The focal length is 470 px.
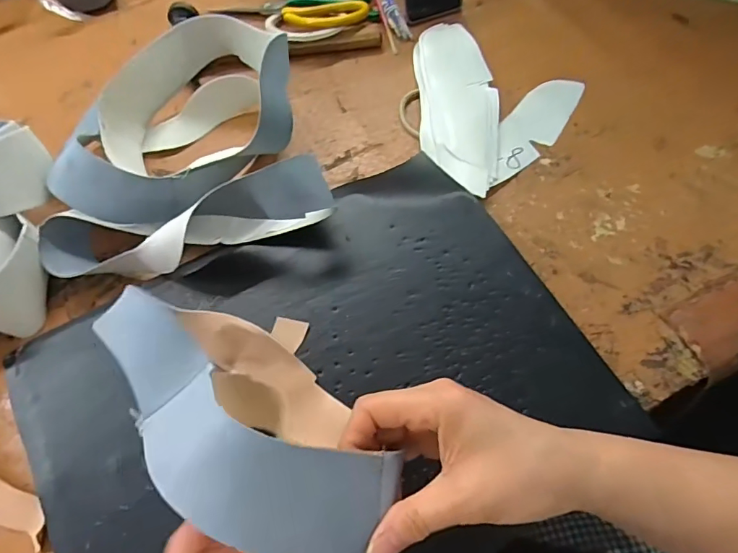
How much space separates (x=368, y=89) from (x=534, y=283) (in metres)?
0.28

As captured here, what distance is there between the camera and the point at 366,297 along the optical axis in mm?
398

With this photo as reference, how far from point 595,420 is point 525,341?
76mm

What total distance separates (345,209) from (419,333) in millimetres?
134

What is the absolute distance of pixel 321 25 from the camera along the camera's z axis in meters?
0.53

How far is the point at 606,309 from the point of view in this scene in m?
0.41

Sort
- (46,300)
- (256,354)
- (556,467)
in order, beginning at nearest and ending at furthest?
(556,467), (256,354), (46,300)

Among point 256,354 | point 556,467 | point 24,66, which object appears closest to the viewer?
point 556,467

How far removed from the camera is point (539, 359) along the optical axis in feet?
1.23

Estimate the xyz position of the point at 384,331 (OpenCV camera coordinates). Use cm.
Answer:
(1.3, 4.5, 38.5)

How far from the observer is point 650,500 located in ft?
0.79

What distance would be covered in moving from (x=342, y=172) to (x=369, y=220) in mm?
76

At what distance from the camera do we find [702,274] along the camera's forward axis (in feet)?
1.38

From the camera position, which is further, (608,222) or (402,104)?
(402,104)

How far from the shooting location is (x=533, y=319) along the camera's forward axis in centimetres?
38.6

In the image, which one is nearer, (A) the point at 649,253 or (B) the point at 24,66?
(A) the point at 649,253

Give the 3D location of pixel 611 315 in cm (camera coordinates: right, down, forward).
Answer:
(21.0, 3.4, 40.8)

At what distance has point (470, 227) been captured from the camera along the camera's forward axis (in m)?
0.42

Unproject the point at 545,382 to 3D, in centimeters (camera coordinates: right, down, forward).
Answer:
(13.7, 8.3, 36.6)

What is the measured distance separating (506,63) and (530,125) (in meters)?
0.10

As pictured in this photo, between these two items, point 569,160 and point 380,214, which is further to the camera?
point 569,160

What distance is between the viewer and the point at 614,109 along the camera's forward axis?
49.5cm

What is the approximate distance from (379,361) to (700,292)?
29.0 centimetres
